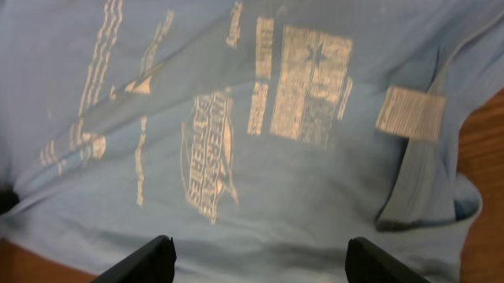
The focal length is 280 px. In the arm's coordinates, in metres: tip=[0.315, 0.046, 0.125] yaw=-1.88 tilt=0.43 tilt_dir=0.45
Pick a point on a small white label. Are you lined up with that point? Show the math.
Small white label: pixel (409, 118)
Spot straight below the gripper: (311, 175)
Gap right in the image ≈ 0.069 m
Gap up in the image ≈ 0.047 m
Image right, in the arm's axes = (cos(yaw), sin(yaw)) = (cos(-1.88), sin(-1.88)) = (-0.304, -0.953)
Image up, in the arm's axes = (-sin(yaw), cos(yaw)) = (0.953, -0.304)
Move = gap right × image right + gap up × image up = 0.069 × (-0.304, -0.953) + 0.047 × (0.953, -0.304) = (0.024, -0.080) m
Target = tip + move = (0.315, 0.046) + (0.024, -0.080) = (0.339, -0.034) m
Distance to move = √(0.024² + (-0.080)²) = 0.084 m
Lined up (within 0.02 m)? 0.084 ≥ 0.02, so no
